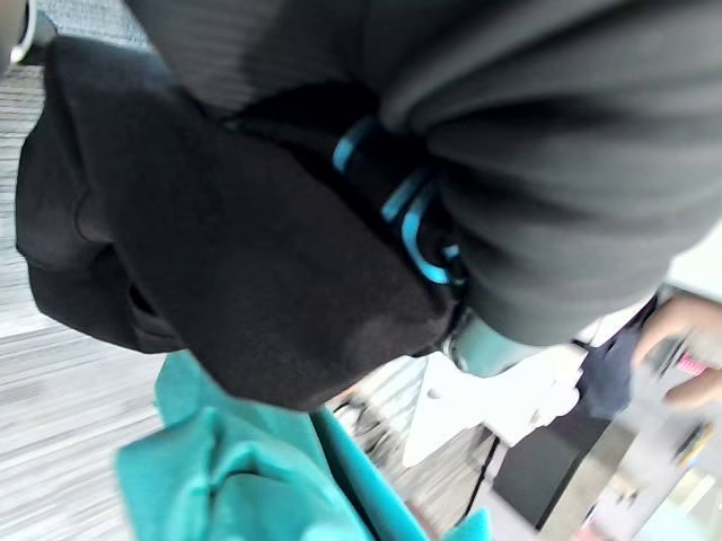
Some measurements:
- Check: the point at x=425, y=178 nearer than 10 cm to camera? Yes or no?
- yes
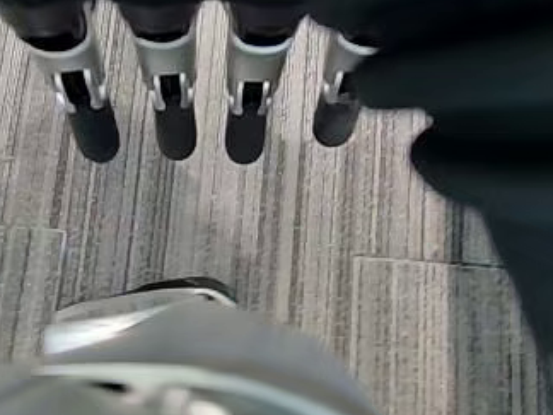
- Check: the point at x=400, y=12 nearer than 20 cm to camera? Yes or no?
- yes
